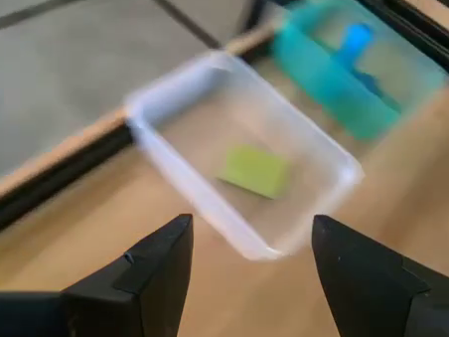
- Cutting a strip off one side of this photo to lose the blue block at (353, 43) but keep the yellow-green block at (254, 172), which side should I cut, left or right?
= right
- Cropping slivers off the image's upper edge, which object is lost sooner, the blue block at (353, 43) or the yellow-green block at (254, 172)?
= the blue block
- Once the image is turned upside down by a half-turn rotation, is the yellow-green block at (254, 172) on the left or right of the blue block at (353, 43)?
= right
